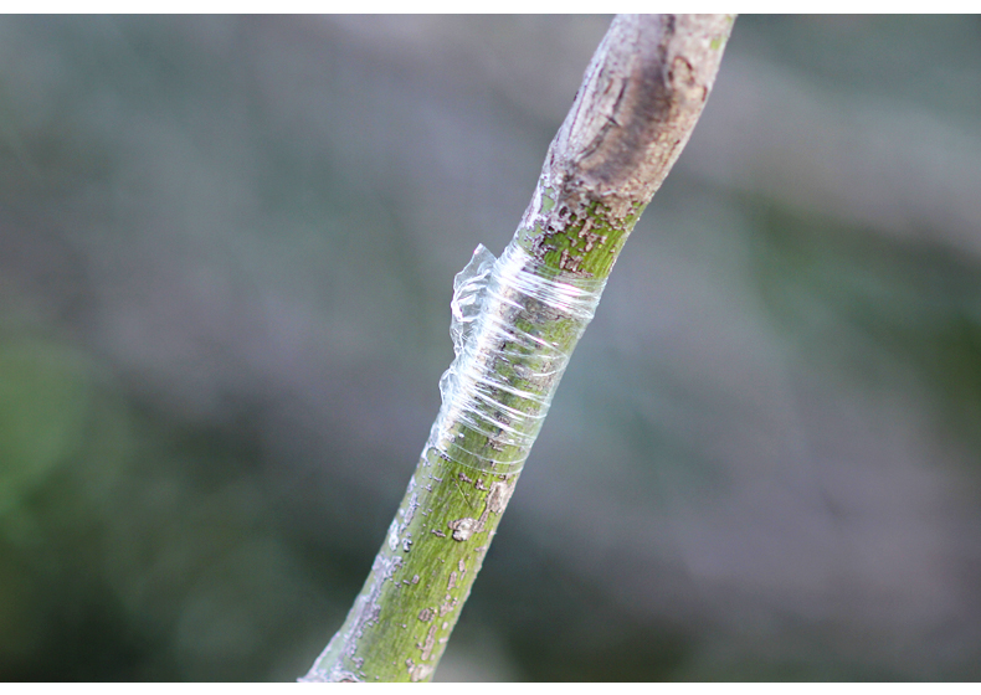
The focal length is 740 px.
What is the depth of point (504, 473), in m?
0.107
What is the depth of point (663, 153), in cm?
8.5
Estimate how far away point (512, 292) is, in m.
0.099
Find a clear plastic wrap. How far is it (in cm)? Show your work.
Pixel: (506, 356)
Opposite edges: (471, 466), (538, 262)
Size in the image = √((538 - 471)² + (466 - 262)²) = 215 px
Physical size ≈ 3.0 cm
Depth = focal length · physical size / size in the image = 740 · 3.0 / 215 = 10.3 cm
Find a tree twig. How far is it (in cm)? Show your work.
Pixel: (527, 338)
Opposite edges: (363, 680), (676, 15)
Size in the image = √((676 - 363)² + (680 - 15)²) = 735 px
Physical size ≈ 10.2 cm
Depth = focal length · physical size / size in the image = 740 · 10.2 / 735 = 10.3 cm
